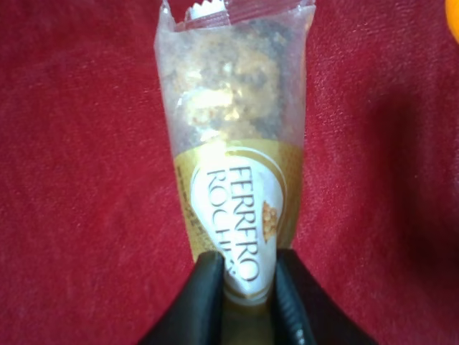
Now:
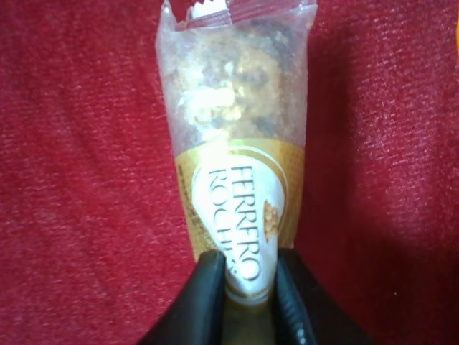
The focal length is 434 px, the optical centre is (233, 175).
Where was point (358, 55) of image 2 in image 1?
[386, 26]
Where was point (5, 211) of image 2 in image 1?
[154, 139]
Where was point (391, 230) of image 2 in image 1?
[410, 136]
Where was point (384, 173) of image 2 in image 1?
[405, 100]
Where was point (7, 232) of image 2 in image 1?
[155, 153]
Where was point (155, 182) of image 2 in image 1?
hidden
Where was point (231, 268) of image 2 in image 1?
moved
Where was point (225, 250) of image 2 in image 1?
moved
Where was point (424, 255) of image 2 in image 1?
[432, 151]
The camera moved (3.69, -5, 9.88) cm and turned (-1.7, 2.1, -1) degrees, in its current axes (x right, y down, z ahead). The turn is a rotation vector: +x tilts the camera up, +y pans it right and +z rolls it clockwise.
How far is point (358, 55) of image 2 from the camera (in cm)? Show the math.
Same point in image 1: (386, 26)
Lens distortion: small
Without the rotation = (386, 26) rotated by (1.7, -2.1, 1) degrees = (373, 16)
Disparity in y = 16 − 55 = -39 px
Pixels from centre = 16 − 175 = -159 px
Depth = (focal length × move down − pixels from centre × move ahead) ÷ disparity = (434 × (-5) − (-159) × 9.88) ÷ (-39) = (-2170 − (-1570.92)) ÷ (-39) = -599.08 ÷ (-39) = 15.4 cm
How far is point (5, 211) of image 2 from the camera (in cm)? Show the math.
Same point in image 1: (154, 139)
Lens distortion: small
Without the rotation = (154, 139) rotated by (1.7, -2.1, 1) degrees = (138, 124)
Disparity in x = 138 − 5 = 133 px
Pixels from centre = 138 − 233 = -95 px
Depth = (focal length × move right − pixels from centre × move ahead) ÷ disparity = (434 × 3.69 − (-95) × 9.88) ÷ 133 = (1601.46 − (-938.6)) ÷ 133 = 2540.06 ÷ 133 = 19.1 cm
